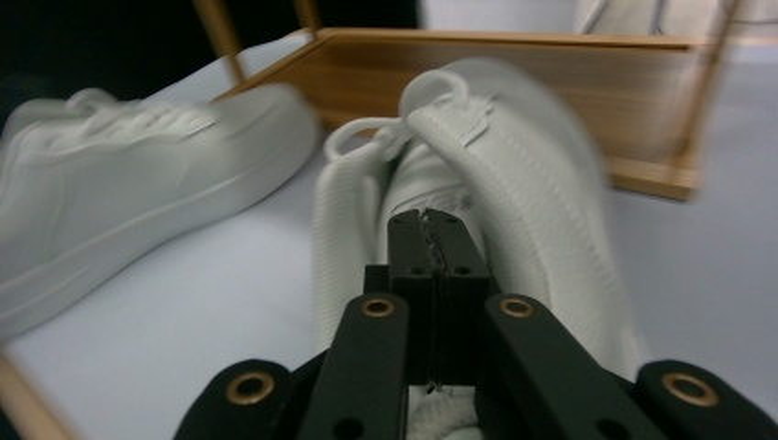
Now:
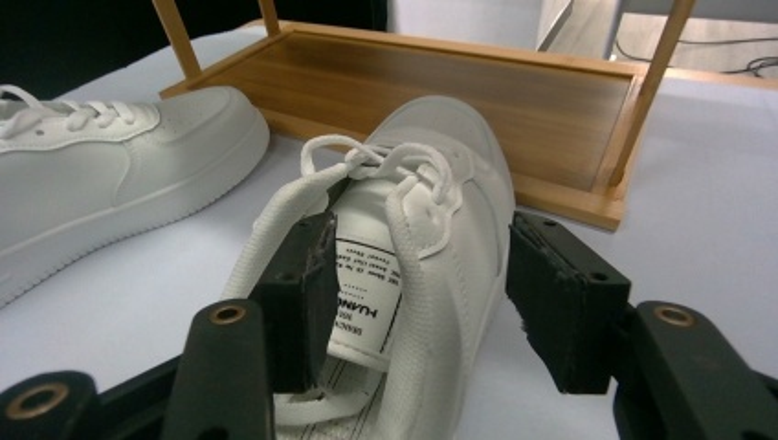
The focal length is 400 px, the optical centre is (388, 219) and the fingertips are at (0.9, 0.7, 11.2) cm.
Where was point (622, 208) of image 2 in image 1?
[694, 176]
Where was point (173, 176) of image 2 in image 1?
[231, 170]
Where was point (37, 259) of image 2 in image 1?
[110, 253]
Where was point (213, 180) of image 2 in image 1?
[268, 173]
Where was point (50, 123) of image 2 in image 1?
[120, 124]
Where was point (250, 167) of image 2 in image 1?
[302, 160]
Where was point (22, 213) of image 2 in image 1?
[97, 209]
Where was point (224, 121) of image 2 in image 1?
[276, 117]
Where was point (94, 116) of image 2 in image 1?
[157, 117]
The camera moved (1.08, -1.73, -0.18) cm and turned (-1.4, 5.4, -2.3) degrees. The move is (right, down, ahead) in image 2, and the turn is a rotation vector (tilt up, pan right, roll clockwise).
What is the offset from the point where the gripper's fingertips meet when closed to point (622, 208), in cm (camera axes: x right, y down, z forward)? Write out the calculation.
Match in image 1: (694, 176)
Lens distortion: small
Corrected for the turn = (694, 176) rotated by (1.4, -5.4, 2.3) degrees = (640, 180)
Shift in y = 180 - 208 = -28 px
Pixels from centre = 180 - 219 = -39 px
Depth = (focal length * move down - pixels from centre * move ahead) / shift = (400 * (-1.73) - (-39) * (-0.18)) / (-28) = (-692 - 7.02) / (-28) = -699.02 / (-28) = 25.0 cm
Right of the camera ~ 14.8 cm
Down from the camera ~ -0.7 cm
Offset = (right, down, depth) - fingertips = (14.8, -0.7, 25.0) - (0.9, 0.7, 11.2) = (13.9, -1.4, 13.8) cm
Would the fingertips close on that exact spot? no
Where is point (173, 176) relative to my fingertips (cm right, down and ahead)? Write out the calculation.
Match in image 1: (231, 170)
Lens distortion: small
Corrected for the turn = (231, 170) rotated by (1.4, -5.4, 2.3) degrees = (187, 150)
Shift in y = 150 - 176 = -26 px
Pixels from centre = 150 - 219 = -69 px
Depth = (focal length * move down - pixels from centre * move ahead) / shift = (400 * (-1.73) - (-69) * (-0.18)) / (-26) = (-692 - 12.42) / (-26) = -704.42 / (-26) = 27.1 cm
Right of the camera = (x - centre x) * depth / focal length = (173 - 388) * 27.1 / 400 = -14.6 cm
Down from the camera = (y - centre y) * depth / focal length = (176 - 219) * 27.1 / 400 = -2.9 cm
Offset = (right, down, depth) - fingertips = (-14.6, -2.9, 27.1) - (0.9, 0.7, 11.2) = (-15.5, -3.6, 15.9) cm
Would the fingertips close on that exact spot? no
